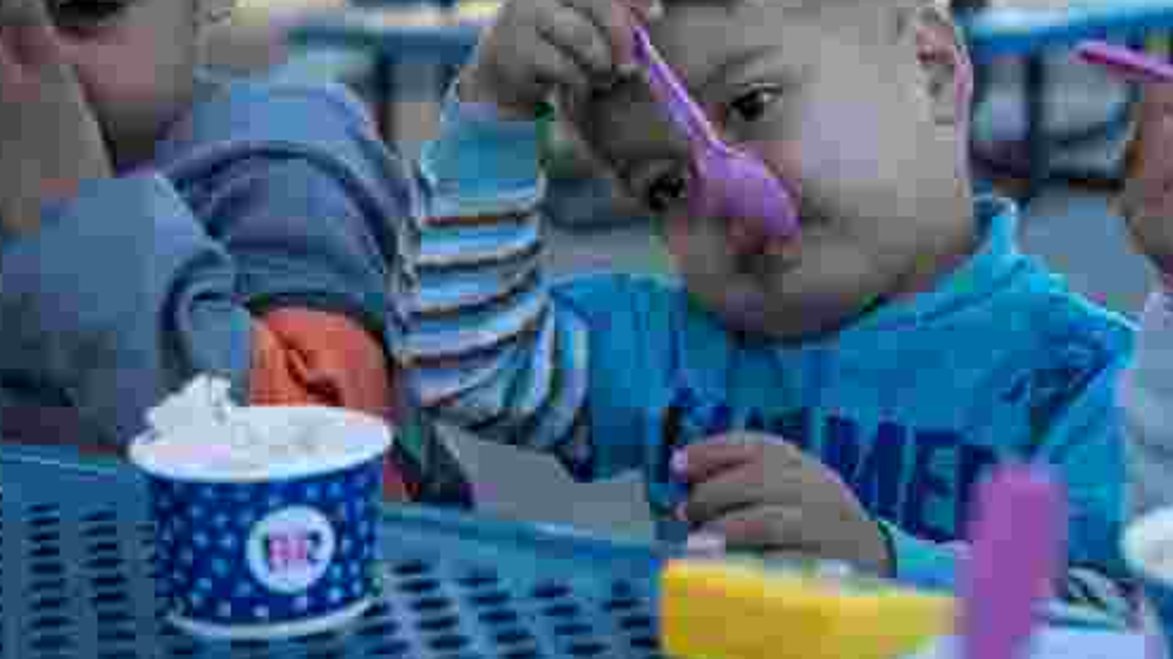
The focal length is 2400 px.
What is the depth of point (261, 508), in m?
1.11
